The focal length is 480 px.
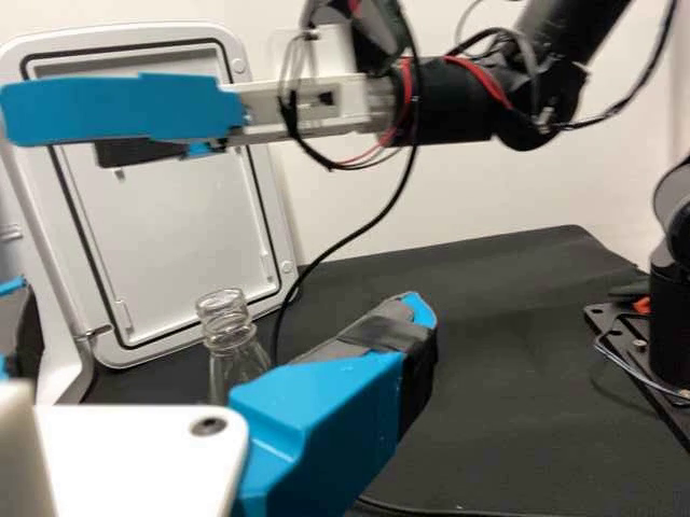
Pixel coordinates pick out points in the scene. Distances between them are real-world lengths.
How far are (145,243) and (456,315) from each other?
14.33 inches

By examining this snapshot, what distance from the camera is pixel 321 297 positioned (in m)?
0.66

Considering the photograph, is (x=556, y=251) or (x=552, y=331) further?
(x=556, y=251)

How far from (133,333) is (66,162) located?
0.659 ft

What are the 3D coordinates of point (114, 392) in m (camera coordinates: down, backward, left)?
(0.143, -0.525, 0.244)

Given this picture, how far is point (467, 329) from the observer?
1.650ft

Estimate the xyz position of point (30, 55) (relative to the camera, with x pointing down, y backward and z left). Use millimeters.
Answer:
(-200, -476, 303)

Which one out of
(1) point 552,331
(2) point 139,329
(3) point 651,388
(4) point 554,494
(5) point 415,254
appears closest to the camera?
(4) point 554,494

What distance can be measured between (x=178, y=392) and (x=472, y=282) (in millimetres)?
369

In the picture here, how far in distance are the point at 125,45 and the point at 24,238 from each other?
224mm

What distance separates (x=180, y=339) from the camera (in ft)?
1.94

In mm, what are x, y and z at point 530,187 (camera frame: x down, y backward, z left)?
(-110, -738, -288)

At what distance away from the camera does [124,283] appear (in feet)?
1.82

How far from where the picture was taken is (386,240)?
0.77 m

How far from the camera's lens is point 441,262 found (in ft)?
2.31

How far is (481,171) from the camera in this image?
0.73 meters

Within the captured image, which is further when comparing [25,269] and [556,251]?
[556,251]

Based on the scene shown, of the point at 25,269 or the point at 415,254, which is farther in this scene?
the point at 415,254

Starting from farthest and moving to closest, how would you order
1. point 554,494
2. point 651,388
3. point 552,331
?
1. point 552,331
2. point 651,388
3. point 554,494

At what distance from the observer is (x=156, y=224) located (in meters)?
0.56

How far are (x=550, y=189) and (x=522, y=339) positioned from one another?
0.36 meters

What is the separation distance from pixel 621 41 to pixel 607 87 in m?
0.06

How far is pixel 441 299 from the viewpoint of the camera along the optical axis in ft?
1.91
